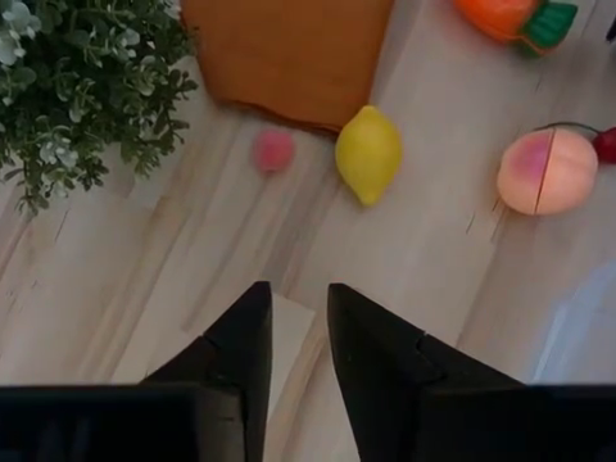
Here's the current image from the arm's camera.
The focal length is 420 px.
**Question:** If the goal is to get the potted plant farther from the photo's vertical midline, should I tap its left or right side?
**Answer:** right

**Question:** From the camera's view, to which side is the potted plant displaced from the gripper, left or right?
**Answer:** left

